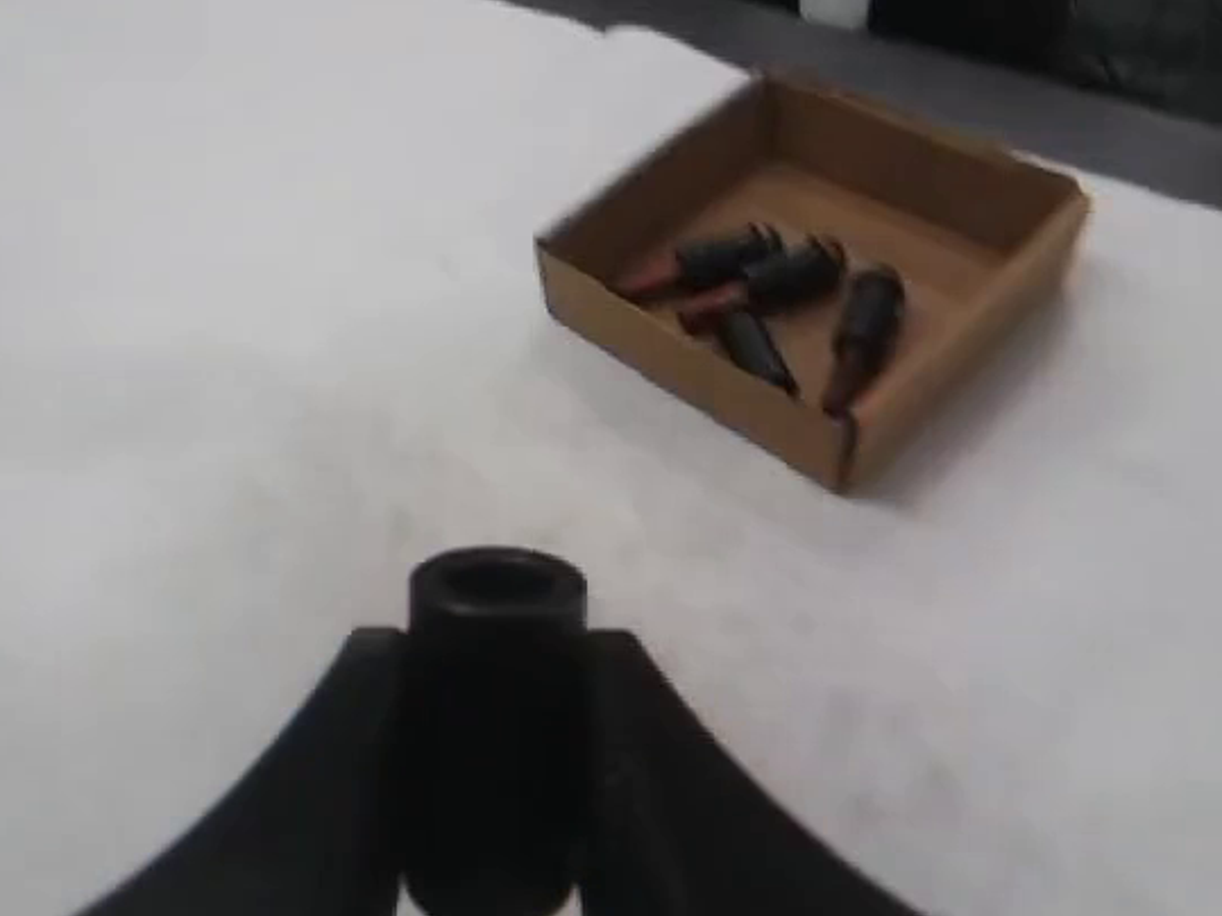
the black sleeve z-depth (metres)	0.105
the bench cover camera range (metres)	0.464
the cardboard box measured width (metres)	0.159
